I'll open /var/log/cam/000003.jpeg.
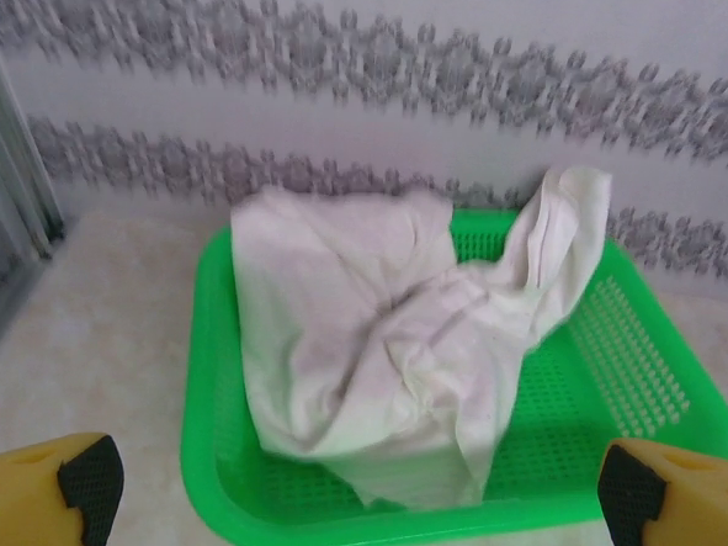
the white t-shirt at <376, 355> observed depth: 368 millimetres
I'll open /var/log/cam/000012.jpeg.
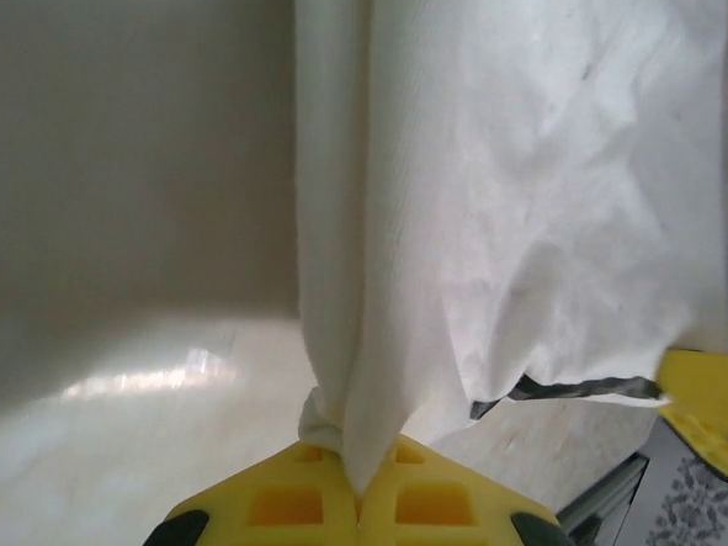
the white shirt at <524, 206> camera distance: 180 millimetres
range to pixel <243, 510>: 64 millimetres
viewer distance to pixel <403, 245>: 78 millimetres
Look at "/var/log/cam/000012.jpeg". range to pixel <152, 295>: 99 millimetres
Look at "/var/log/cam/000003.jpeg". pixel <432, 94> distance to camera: 407 millimetres
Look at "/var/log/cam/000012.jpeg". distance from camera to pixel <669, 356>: 206 millimetres
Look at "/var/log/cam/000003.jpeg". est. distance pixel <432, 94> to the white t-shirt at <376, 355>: 220 millimetres
